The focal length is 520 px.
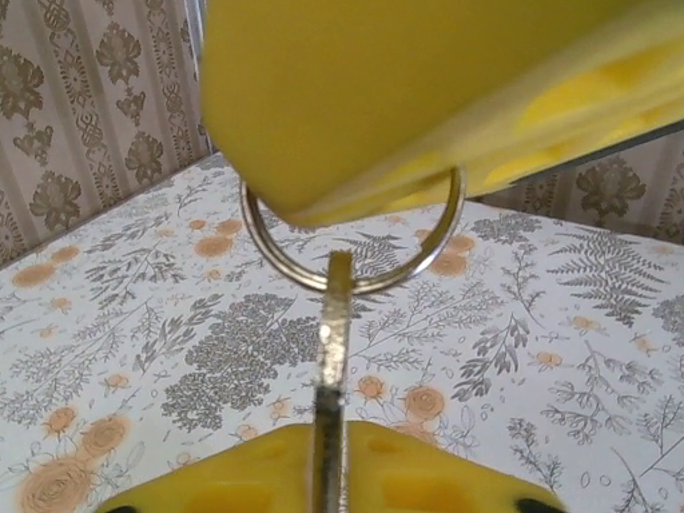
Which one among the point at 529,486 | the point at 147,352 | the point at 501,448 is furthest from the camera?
the point at 147,352

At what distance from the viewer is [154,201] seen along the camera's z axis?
25.22 inches

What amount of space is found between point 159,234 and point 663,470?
492 millimetres

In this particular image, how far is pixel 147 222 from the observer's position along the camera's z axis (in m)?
0.594

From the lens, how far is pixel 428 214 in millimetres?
591

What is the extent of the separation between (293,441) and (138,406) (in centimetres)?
32.4

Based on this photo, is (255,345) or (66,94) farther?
(66,94)

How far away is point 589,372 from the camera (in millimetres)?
386

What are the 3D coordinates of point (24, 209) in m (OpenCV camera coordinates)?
(-0.358, -0.054, 0.566)

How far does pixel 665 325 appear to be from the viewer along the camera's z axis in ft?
1.399

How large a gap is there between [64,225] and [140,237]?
0.127 metres

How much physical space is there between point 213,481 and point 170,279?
45.1cm

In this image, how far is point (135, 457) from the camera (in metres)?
0.329

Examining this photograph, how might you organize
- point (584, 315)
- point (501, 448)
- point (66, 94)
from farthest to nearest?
point (66, 94)
point (584, 315)
point (501, 448)

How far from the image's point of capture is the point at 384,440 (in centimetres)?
8.2

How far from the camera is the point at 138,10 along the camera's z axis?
63.7 centimetres

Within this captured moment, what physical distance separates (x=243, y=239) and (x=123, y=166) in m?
0.240

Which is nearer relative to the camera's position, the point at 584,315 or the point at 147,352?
the point at 147,352

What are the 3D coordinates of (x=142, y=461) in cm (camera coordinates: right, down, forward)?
(-12.9, 13.2, 32.7)

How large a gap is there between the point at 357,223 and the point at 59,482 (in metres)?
0.372

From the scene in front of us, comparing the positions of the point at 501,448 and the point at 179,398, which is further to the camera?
the point at 179,398

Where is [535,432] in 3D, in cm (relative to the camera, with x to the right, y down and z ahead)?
(12.5, 11.4, 34.3)

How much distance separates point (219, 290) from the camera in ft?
1.573
